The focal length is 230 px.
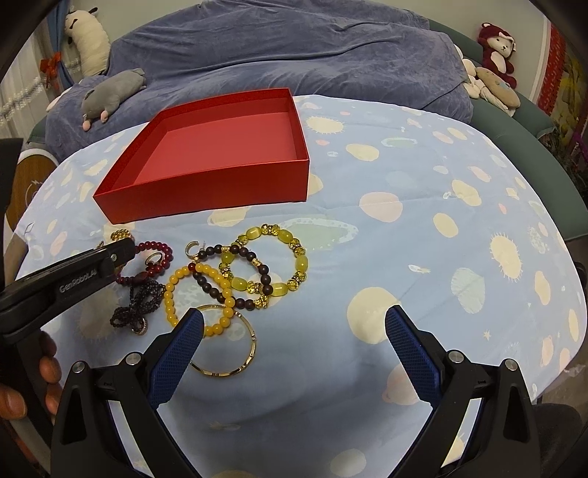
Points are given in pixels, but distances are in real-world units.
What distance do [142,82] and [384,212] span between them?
1.436 m

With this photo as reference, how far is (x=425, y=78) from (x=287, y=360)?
124.2 centimetres

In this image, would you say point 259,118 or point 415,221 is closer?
point 415,221

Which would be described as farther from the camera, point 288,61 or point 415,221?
point 288,61

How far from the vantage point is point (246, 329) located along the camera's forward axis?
0.511ft

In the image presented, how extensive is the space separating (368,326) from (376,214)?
11.3cm

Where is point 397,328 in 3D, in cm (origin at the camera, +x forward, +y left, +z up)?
(9.7, -5.0, -3.9)

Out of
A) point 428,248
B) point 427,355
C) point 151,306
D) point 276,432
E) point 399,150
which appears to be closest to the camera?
point 427,355

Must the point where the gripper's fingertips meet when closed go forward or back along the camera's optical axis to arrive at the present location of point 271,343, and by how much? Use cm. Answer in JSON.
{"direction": "forward", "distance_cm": 2.1}

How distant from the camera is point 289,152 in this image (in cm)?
27.7

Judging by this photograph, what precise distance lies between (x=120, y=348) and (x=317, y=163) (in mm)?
287

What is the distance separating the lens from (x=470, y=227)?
207 millimetres

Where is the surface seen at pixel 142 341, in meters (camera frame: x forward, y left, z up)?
(0.144, 0.125, -0.077)

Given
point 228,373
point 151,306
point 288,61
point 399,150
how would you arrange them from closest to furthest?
point 228,373 → point 151,306 → point 399,150 → point 288,61

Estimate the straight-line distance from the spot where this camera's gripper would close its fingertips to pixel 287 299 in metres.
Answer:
0.040

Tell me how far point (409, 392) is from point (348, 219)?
160 millimetres

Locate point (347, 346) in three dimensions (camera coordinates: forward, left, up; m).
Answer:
(0.147, -0.037, -0.070)

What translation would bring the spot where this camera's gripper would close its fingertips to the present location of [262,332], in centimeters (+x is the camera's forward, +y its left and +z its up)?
(2.5, 2.5, -2.4)

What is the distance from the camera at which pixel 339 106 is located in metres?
0.384

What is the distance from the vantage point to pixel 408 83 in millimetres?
713

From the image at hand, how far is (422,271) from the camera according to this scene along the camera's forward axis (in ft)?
0.586

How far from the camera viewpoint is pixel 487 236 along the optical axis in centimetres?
20.0

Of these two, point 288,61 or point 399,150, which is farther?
point 288,61

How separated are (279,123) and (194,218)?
216mm

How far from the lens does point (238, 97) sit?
0.322 m

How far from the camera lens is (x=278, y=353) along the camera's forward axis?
146mm

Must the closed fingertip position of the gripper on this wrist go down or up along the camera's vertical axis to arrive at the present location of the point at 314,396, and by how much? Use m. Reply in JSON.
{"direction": "down", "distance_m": 0.062}
